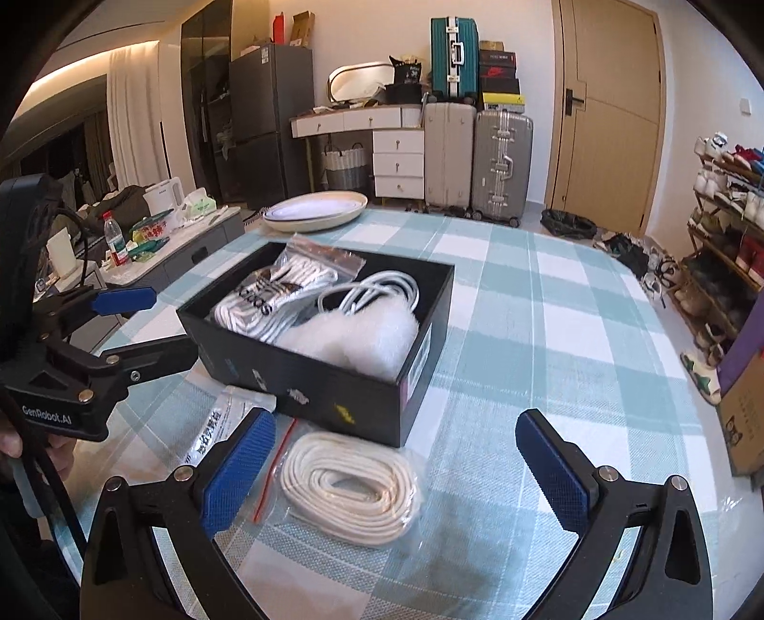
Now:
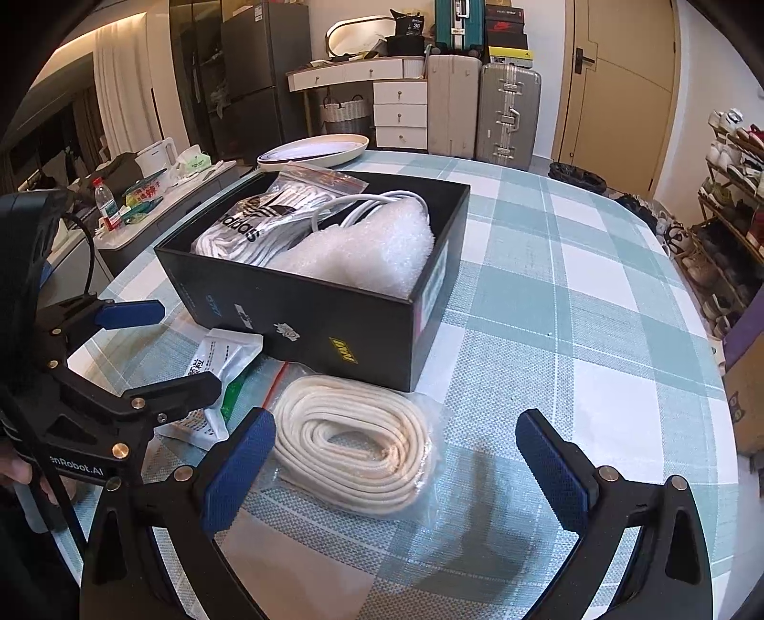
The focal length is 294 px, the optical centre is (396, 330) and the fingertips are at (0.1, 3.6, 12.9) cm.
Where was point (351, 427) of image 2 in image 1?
[350, 475]
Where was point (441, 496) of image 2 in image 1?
[425, 530]
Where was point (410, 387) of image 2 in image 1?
[400, 444]
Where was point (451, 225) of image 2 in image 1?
[435, 309]
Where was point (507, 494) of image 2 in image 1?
[482, 530]
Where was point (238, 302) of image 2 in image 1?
[255, 368]
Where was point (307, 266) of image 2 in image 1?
[315, 349]
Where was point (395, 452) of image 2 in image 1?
[386, 495]
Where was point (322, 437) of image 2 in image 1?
[327, 482]
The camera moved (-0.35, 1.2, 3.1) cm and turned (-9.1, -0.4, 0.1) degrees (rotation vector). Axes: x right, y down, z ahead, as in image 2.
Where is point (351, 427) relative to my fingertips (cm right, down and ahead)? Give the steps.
Match in image 1: (350, 475)
Lens distortion: small
Without the rotation = (350, 475) rotated by (9.1, 0.4, -0.1) degrees = (355, 421)
Shift in y = 421 − 427 = -6 px, too small to triangulate
Depth ≈ 12.4 cm
Right of the camera ≈ -2.0 cm
Down from the camera ≈ 4.3 cm
Offset = (right, down, depth) − fingertips = (-2.0, 4.3, 12.4) − (0.1, 3.6, 12.9) = (-2.1, 0.7, -0.5) cm
Between the fingers? maybe
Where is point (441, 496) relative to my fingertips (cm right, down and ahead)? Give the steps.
Match in image 1: (425, 530)
Lens distortion: too large to triangulate
Depth ≈ 12.0 cm
Right of the camera ≈ 2.1 cm
Down from the camera ≈ 7.7 cm
Offset = (right, down, depth) − fingertips = (2.1, 7.7, 12.0) − (0.1, 3.6, 12.9) = (2.0, 4.1, -0.9) cm
Between the fingers? no
